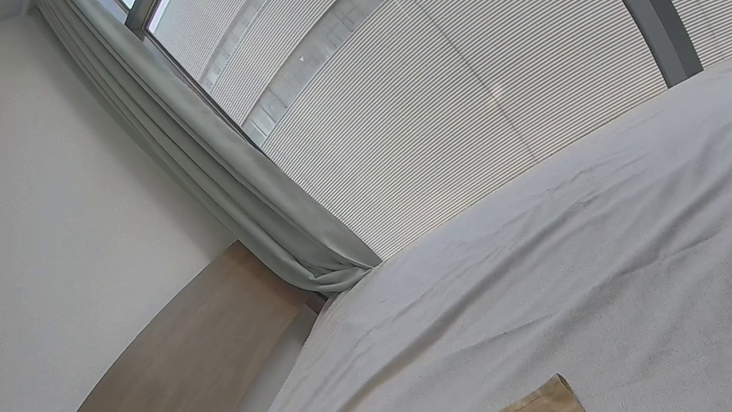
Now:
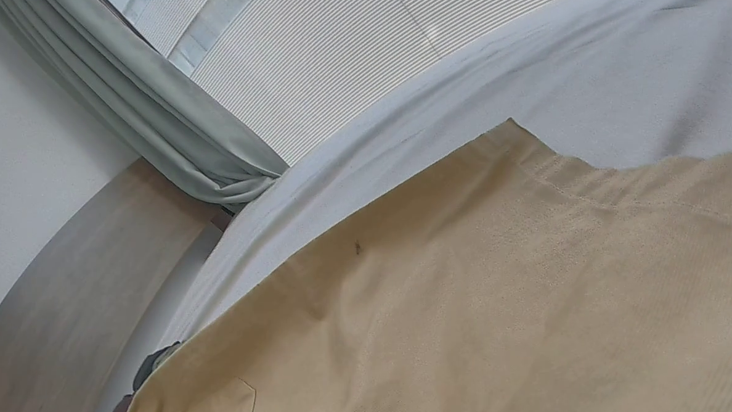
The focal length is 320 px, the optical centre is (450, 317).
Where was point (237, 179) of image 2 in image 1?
[331, 268]
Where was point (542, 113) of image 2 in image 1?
[657, 375]
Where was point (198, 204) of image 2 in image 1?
[293, 290]
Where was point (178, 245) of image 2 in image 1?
[276, 328]
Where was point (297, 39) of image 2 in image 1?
[387, 141]
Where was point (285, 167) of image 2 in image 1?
[375, 261]
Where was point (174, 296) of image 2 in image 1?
[270, 376]
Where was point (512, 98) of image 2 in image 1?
[627, 325]
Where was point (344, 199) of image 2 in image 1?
[467, 384]
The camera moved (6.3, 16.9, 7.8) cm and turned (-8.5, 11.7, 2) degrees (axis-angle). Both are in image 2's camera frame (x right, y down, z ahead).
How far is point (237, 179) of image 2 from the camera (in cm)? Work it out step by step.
In image 1: (331, 268)
Lens distortion: too large to triangulate
Estimated depth ≈ 101.7 cm
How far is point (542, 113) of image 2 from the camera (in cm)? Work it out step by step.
In image 1: (657, 375)
Lens distortion: too large to triangulate
Estimated depth ≈ 22.6 cm
